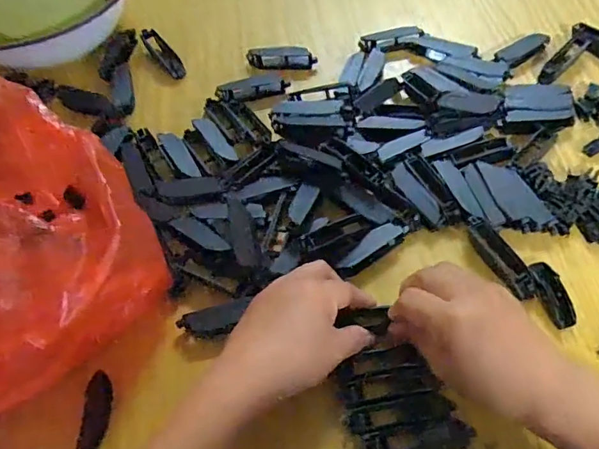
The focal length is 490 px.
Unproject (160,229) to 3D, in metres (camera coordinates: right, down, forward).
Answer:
(-0.115, 0.004, 0.406)

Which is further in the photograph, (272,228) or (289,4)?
(289,4)

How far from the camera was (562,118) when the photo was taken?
0.452 m

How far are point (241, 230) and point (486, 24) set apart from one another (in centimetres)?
38.4

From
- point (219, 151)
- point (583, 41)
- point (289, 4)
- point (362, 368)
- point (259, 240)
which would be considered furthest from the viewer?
point (289, 4)

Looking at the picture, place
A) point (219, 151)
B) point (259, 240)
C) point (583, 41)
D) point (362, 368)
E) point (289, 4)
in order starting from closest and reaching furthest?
point (362, 368) < point (259, 240) < point (219, 151) < point (583, 41) < point (289, 4)

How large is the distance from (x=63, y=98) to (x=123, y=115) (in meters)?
0.072

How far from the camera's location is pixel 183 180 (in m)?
0.441

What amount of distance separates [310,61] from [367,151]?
0.149m

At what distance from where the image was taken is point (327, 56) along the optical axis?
53.2 centimetres

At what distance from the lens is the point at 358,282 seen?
0.387 m

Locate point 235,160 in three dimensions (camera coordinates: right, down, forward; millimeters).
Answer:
(-59, -58, 449)

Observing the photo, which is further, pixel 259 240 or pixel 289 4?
pixel 289 4

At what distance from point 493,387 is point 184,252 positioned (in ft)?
0.818

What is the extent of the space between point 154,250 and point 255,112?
17.7 centimetres

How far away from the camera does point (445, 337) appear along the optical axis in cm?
28.8

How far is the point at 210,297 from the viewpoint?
39.2 cm

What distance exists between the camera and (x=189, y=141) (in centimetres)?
47.3

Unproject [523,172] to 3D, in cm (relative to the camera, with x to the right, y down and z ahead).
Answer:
(19.6, -4.6, 41.8)

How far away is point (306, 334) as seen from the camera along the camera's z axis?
0.964ft

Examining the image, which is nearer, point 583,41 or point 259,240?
point 259,240

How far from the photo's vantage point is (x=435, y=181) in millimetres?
419

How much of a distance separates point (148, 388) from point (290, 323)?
0.485 feet
